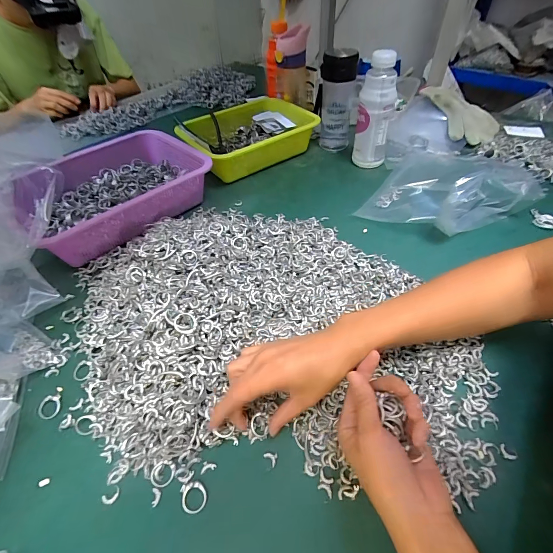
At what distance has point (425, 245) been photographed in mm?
503

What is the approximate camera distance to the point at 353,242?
52.0cm

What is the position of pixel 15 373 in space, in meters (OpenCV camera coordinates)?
(-0.290, 0.107, 0.354)

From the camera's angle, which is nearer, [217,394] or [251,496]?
[251,496]

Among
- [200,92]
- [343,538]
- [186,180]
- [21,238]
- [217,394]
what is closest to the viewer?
[343,538]

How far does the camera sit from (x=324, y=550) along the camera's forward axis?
0.816 feet

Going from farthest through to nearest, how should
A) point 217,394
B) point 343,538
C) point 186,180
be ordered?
point 186,180 > point 217,394 > point 343,538

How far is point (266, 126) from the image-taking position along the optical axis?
703 millimetres

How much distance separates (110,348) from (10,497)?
146 millimetres

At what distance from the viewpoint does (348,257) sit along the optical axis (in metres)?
0.458

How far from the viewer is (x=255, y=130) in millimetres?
713

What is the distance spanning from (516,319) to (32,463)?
0.489m

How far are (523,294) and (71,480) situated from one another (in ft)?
1.504

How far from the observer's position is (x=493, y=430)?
29.8 centimetres

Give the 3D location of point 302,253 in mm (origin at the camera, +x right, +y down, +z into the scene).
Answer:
(38, -33, 450)

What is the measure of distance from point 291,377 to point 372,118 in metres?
0.513

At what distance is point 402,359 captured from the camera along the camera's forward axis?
1.149 ft

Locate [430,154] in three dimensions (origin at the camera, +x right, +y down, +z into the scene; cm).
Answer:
(32.6, -25.9, 65.9)

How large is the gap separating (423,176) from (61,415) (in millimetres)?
662

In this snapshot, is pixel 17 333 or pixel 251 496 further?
pixel 17 333

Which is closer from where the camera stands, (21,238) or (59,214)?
(21,238)

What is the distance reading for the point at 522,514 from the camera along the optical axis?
25.5 centimetres

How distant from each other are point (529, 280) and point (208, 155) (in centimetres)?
48.9
